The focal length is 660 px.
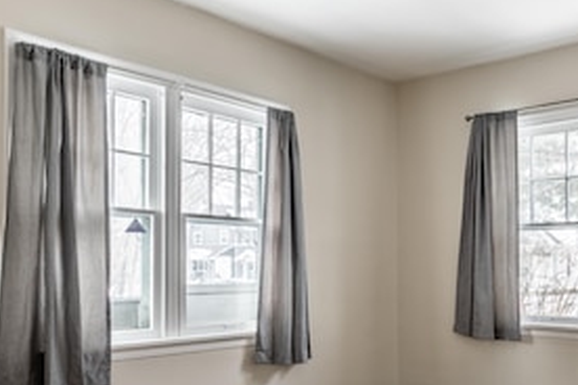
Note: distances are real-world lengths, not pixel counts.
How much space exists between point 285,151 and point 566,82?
213 centimetres

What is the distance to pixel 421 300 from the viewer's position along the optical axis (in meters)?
5.53

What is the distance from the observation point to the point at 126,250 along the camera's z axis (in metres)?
4.08

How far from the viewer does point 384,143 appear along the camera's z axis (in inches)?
227

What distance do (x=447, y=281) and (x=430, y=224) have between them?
51 cm

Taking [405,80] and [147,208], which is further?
[405,80]

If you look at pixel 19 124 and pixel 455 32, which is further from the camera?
pixel 455 32

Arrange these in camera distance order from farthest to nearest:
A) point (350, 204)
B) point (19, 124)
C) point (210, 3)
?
point (350, 204)
point (210, 3)
point (19, 124)

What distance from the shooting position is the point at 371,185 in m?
5.61

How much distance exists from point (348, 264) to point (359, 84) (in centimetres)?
151

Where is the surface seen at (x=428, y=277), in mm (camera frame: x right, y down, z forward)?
(1199, 726, 5502)

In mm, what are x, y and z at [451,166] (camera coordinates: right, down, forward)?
(1365, -215, 5425)

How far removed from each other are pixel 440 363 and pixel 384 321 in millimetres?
606

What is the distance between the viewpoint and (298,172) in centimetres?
486

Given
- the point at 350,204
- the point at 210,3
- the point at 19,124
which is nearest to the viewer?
the point at 19,124

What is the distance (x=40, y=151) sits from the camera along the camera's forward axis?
11.9ft

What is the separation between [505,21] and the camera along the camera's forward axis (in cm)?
445

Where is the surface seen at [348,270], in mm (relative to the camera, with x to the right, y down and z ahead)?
(501, 647, 5348)

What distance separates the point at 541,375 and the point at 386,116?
256cm

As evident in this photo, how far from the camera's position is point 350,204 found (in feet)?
17.8

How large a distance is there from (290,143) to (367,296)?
4.94ft

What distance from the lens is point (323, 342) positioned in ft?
16.7

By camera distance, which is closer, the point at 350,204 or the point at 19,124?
the point at 19,124
